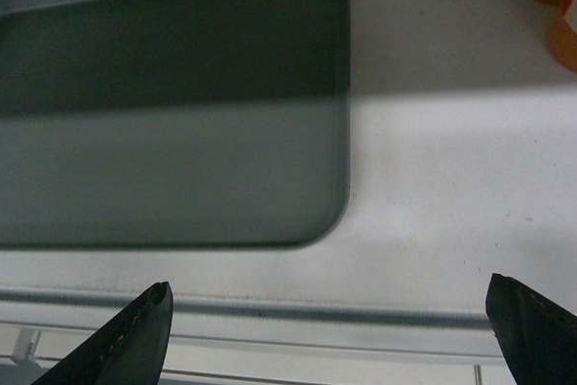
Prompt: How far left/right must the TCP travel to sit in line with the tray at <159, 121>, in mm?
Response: 105 mm left or so.

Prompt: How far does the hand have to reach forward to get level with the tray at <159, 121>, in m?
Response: About 0.184 m, forward only.

